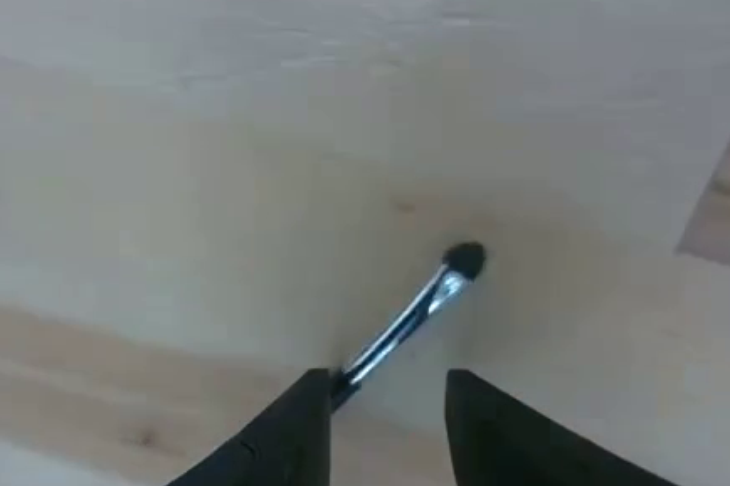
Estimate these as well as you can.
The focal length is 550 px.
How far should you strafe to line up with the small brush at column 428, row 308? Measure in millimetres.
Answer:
7 millimetres right
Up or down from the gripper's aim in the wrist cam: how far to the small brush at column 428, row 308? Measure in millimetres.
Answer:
15 millimetres up
